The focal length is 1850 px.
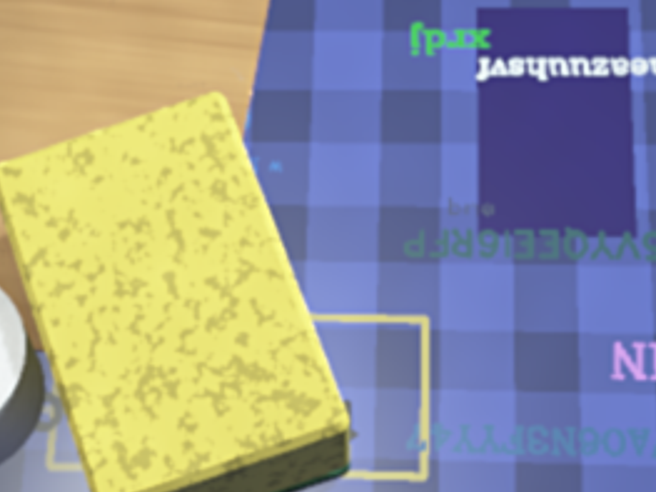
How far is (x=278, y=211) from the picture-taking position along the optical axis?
0.508m

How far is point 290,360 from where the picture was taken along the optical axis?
0.447 meters

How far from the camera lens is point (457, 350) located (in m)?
0.489

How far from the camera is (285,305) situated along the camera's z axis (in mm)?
453

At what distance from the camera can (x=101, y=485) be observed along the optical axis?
43.5 cm

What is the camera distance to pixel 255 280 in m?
0.456

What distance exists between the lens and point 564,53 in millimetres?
526

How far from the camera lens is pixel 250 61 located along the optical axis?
526mm

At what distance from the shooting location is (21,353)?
1.499ft
